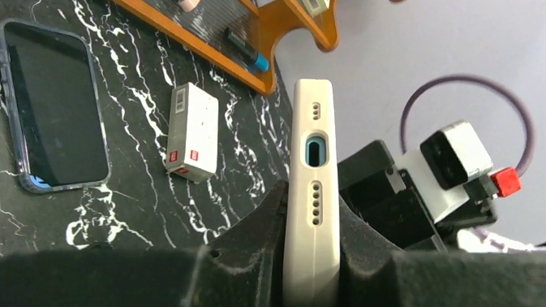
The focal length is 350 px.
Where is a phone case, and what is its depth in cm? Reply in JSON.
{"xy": [34, 184], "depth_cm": 28.1}
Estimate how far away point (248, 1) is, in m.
0.67
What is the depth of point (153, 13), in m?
0.43
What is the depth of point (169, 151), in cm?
42.4
